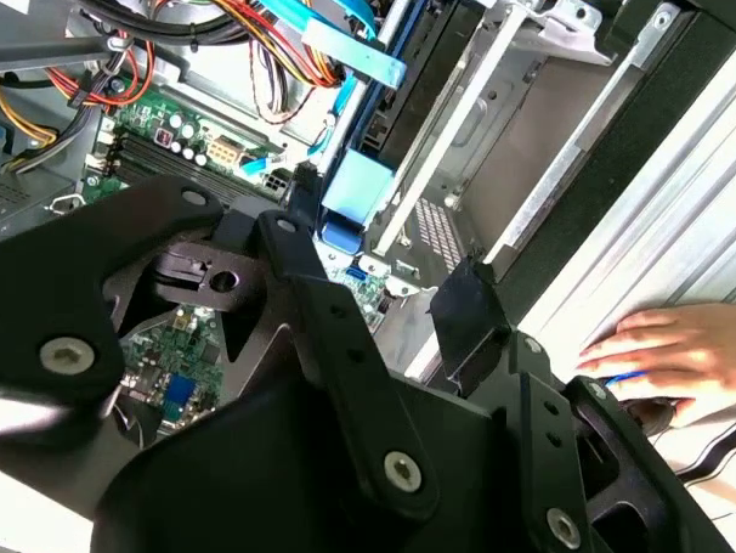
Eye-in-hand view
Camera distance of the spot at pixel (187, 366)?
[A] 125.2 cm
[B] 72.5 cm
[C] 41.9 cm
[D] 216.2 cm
[C]
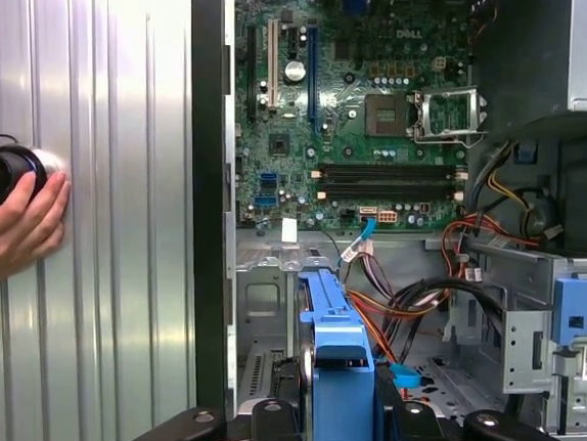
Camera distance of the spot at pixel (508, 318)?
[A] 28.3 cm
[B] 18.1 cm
[A]
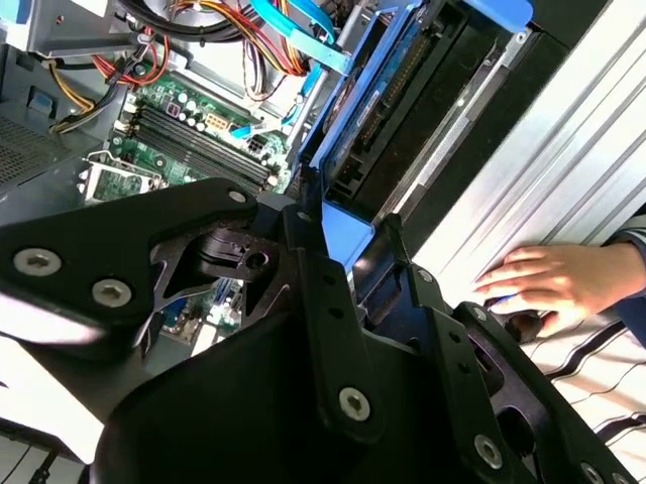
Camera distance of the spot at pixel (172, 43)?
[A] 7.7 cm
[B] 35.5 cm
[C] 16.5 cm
[B]
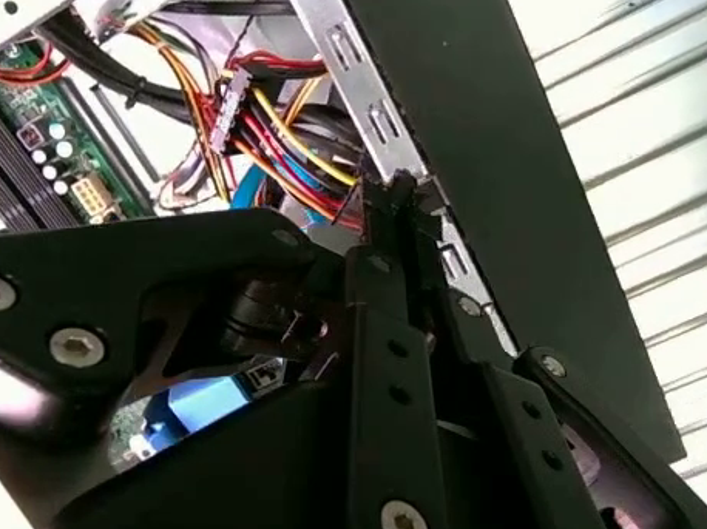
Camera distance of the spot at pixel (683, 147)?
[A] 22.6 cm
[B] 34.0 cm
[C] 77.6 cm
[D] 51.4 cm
[B]
